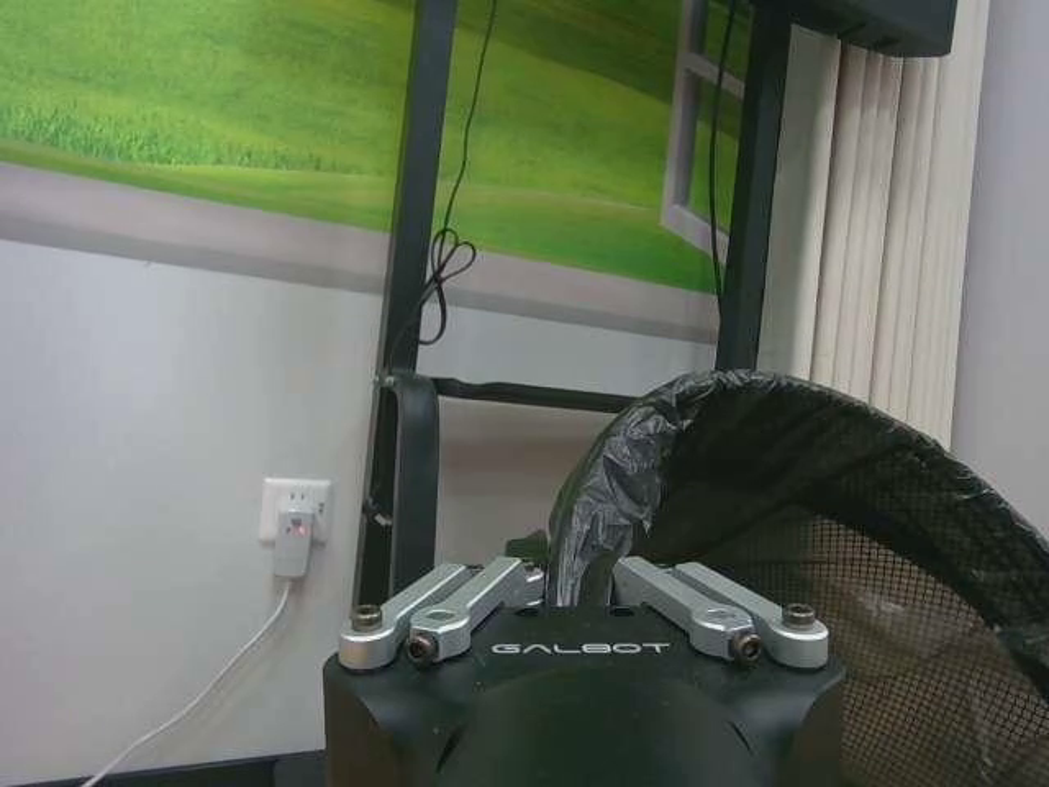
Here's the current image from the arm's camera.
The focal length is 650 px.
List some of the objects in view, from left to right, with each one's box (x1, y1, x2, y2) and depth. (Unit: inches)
green landscape mural: [0, 0, 739, 292], 32.5 in
white wall outlet: [259, 479, 333, 544], 33.1 in
white power adapter: [274, 503, 316, 579], 32.5 in
black metal stand: [354, 0, 790, 603], 24.6 in
white vertical blind: [761, 0, 988, 443], 40.7 in

